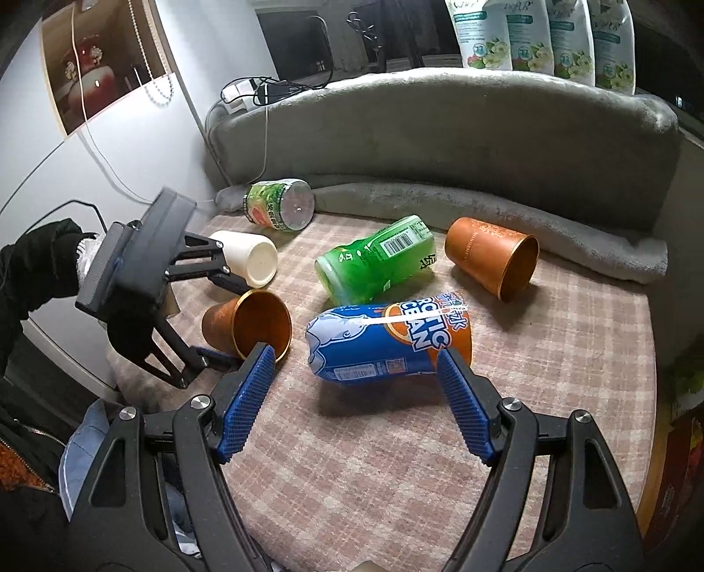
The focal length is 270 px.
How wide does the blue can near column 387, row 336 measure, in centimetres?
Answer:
Maybe 5.7 cm.
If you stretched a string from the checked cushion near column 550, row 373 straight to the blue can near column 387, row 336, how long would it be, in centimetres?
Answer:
Around 15.4 cm, point to point.
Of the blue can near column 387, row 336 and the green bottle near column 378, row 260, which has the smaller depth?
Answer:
The blue can is closer.
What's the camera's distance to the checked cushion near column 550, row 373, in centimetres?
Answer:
Somewhere near 18.2 cm.
